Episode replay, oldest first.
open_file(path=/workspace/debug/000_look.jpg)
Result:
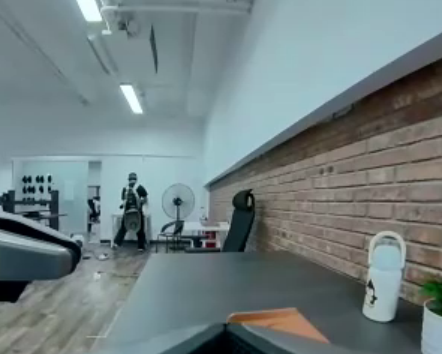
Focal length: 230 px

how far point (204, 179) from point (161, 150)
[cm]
around 119 centimetres
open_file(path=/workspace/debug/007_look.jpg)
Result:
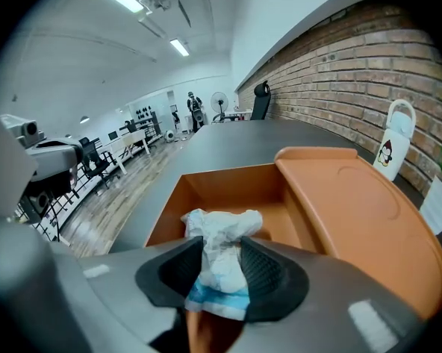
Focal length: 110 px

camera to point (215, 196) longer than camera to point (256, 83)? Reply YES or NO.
NO
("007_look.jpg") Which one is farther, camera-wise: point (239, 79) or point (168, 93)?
point (168, 93)
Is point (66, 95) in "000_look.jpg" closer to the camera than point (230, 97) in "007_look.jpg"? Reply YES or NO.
NO
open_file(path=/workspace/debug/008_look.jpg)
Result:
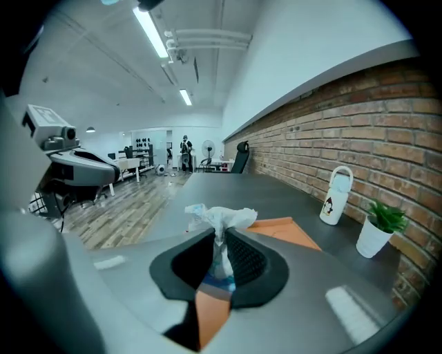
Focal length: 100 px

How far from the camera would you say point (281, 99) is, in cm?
around 65 centimetres
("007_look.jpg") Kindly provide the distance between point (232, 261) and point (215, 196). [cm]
around 9 centimetres
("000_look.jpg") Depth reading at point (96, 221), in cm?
around 471 centimetres
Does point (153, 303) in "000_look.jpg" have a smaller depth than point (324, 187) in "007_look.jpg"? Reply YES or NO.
NO
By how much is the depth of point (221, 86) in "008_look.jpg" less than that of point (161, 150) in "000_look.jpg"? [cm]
225 centimetres
